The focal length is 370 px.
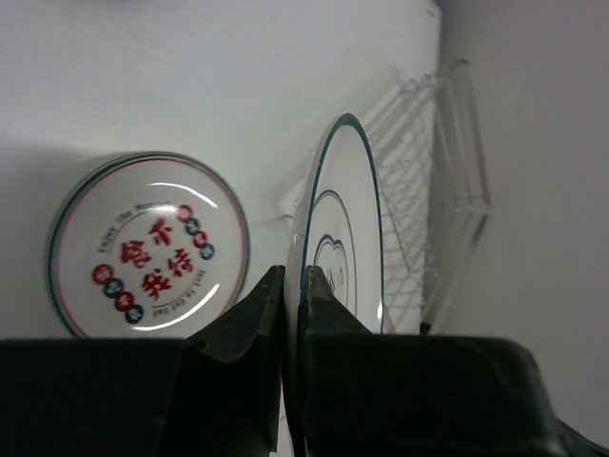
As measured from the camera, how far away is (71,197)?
0.872 feet

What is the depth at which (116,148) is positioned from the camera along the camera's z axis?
291 mm

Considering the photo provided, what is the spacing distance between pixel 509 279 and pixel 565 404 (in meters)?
0.239

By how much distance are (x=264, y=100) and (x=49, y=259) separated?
25.6cm

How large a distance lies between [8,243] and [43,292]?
41 mm

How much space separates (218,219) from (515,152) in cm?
62.3

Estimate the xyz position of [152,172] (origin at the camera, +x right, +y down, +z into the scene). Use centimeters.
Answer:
(-13.1, -5.2, 31.5)

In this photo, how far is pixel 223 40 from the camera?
359 millimetres

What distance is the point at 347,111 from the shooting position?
520mm

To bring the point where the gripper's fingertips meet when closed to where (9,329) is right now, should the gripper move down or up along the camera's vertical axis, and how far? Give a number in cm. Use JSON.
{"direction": "down", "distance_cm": 4.8}

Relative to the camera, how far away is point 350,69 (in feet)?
1.717

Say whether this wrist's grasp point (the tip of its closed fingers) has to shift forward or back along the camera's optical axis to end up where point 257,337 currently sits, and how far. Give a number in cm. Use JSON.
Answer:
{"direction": "back", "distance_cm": 7.1}

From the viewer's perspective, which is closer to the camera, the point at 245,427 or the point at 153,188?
the point at 245,427

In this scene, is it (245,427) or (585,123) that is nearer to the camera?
(245,427)

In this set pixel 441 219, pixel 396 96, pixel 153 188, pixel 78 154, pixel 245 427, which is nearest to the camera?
pixel 245 427

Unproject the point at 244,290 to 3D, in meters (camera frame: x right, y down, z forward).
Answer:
(-0.068, 0.062, 0.404)

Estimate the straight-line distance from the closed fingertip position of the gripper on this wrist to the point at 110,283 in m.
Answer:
0.211

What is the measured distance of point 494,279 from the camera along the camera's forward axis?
751 millimetres

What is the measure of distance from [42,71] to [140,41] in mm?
80

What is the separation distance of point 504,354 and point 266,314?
0.068 m

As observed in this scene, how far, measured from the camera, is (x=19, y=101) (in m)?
0.243

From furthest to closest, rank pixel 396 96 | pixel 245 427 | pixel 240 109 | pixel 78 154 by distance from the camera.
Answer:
pixel 396 96 > pixel 240 109 > pixel 78 154 > pixel 245 427

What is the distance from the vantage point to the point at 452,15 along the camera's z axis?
79.8 cm

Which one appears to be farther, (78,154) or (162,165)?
(162,165)

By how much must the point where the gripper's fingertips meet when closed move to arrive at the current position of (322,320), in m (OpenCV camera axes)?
(0.009, 0.004, -0.060)

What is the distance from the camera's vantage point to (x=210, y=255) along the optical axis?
36.7 cm

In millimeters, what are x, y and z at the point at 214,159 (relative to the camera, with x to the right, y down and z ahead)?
(-90, -72, 362)
